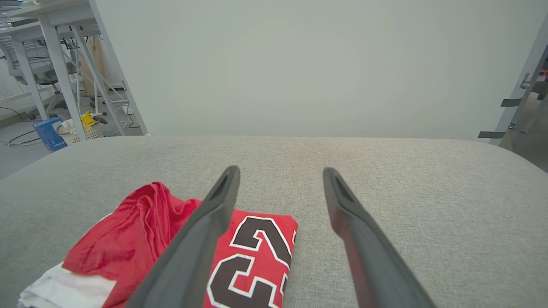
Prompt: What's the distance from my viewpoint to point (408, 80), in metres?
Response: Somewhere near 0.540 metres.

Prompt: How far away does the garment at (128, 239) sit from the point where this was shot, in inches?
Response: Roughly 8.3 inches.

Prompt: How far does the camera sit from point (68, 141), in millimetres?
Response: About 1353 millimetres.

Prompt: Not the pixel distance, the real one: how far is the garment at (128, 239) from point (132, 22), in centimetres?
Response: I'd say 70.8 centimetres.

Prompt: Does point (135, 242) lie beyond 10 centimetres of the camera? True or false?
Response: true

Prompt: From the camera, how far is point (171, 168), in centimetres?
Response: It's roughly 36.9 centimetres from the lens.

